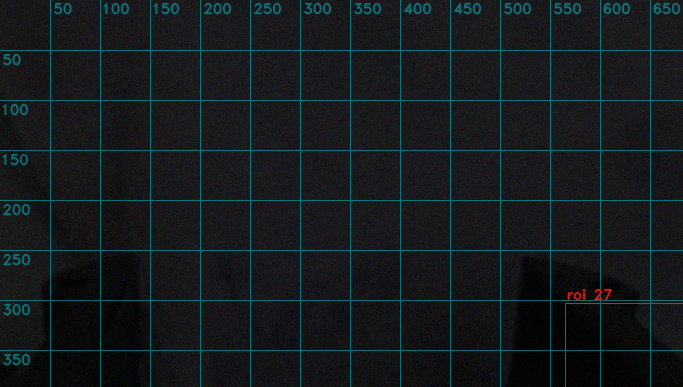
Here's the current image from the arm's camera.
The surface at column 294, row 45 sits 5.7 inches from the camera.
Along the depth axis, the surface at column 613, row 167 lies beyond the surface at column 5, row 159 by 1.0 inches.
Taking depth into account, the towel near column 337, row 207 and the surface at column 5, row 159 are 2.0 inches apart.
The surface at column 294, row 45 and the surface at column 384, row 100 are 0.7 inches apart.
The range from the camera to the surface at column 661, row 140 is 6.3 inches.
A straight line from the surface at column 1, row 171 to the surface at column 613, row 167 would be 3.9 inches long.
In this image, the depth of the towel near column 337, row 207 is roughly 4.8 inches.
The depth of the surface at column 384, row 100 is 5.7 inches.
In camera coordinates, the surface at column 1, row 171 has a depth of 4.9 inches.
